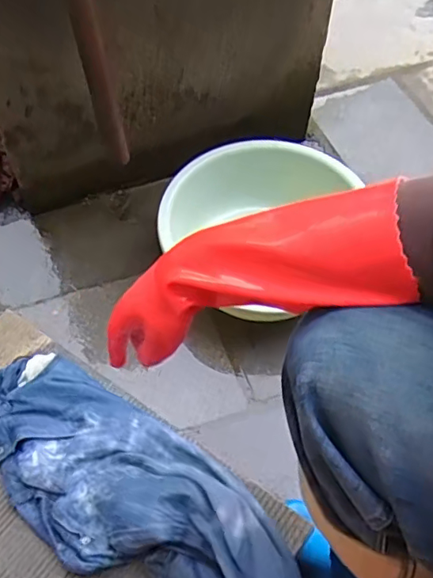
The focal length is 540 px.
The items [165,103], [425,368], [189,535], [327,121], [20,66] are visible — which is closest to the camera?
[425,368]

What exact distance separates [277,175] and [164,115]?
0.232 m

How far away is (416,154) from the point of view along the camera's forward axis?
121.2 cm

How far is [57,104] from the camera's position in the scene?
884 mm

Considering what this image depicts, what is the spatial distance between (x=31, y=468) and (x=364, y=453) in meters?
0.472

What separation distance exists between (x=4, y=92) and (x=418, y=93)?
0.941 m

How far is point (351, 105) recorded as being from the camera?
1278mm

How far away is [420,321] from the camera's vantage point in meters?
0.374

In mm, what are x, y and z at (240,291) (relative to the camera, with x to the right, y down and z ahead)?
(18, 3, 421)

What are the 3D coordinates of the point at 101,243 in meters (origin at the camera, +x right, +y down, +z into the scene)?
(-0.228, -0.089, 1.064)

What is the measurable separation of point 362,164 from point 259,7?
411 mm

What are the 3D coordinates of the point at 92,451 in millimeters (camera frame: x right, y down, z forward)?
(-162, 213, 678)

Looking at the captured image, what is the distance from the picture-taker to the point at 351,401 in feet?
1.204

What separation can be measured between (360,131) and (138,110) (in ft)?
1.695

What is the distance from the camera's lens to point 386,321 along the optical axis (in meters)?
0.370

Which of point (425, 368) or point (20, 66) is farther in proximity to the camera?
point (20, 66)

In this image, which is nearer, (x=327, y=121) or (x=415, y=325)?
(x=415, y=325)

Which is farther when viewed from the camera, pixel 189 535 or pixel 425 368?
pixel 189 535

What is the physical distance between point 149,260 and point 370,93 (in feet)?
2.161

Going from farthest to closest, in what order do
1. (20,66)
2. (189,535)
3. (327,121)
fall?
1. (327,121)
2. (20,66)
3. (189,535)

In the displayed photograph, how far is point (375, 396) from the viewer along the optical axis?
35.9cm

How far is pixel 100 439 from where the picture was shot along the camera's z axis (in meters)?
0.689

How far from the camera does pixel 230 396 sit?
2.838 ft
